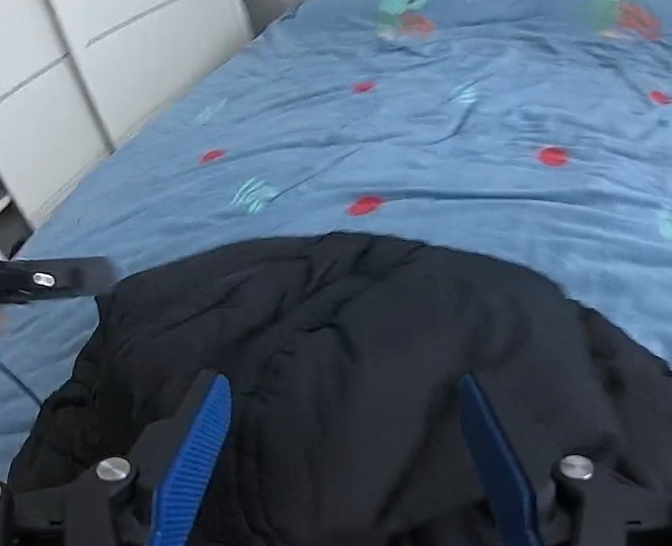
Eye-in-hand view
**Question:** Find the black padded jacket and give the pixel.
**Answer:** (374,352)

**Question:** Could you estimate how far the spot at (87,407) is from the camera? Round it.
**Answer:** Around 33 centimetres.

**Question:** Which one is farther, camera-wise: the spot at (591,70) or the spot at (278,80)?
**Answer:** The more distant is the spot at (278,80).

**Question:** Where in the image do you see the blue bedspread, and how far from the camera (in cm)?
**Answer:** (540,111), 61 centimetres

